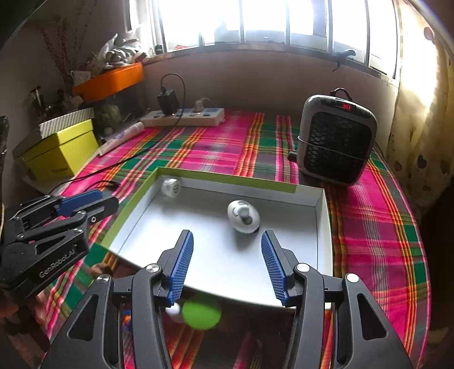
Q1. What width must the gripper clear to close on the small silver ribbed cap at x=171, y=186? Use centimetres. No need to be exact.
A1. about 3 cm

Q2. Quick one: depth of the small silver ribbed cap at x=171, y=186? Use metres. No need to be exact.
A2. about 0.24 m

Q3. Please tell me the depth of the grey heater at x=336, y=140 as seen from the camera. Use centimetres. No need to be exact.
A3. about 20 cm

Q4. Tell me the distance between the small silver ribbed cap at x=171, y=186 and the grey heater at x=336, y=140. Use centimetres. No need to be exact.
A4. about 24 cm

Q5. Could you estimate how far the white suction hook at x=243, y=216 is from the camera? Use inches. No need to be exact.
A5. about 8 in

